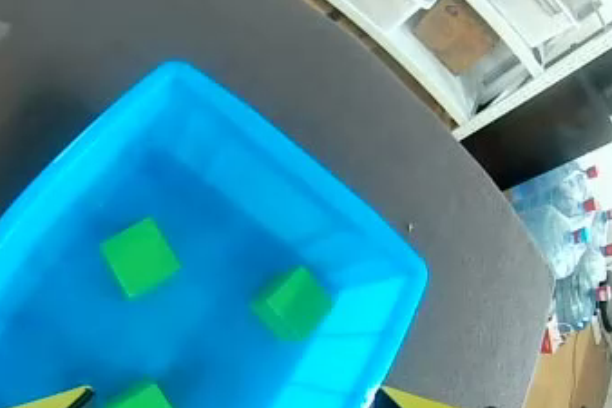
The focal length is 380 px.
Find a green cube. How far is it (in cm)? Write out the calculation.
Location: (138, 254)
Edge pixels: (125, 231), (155, 285)
Size in pixels = sqrt((155 - 125)**2 + (285 - 231)**2) = 62 px
Real size ~ 2.9 cm
Distance from the camera = focal length * real size / size in pixels = 380 * 2.9 / 62 = 17.8 cm
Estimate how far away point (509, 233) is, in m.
0.32
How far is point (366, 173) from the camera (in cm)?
26.9
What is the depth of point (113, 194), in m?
0.20
